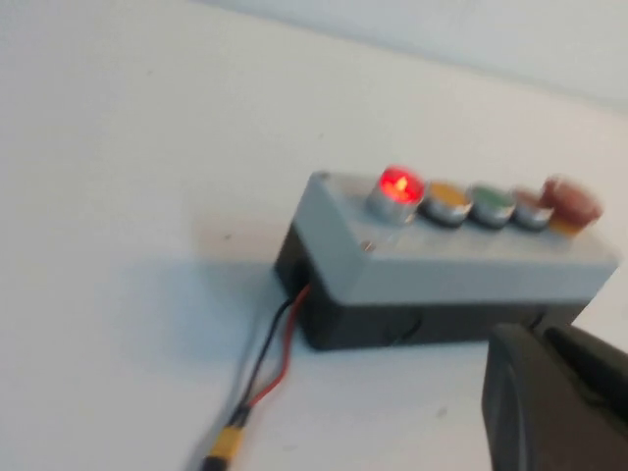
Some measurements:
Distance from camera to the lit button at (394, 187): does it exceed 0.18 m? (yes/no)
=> Yes.
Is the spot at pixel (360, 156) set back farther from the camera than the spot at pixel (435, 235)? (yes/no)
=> Yes.
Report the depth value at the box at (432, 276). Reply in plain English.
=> 0.313 m from the camera.
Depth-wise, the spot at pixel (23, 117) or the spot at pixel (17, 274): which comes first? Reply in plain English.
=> Closer: the spot at pixel (17, 274)
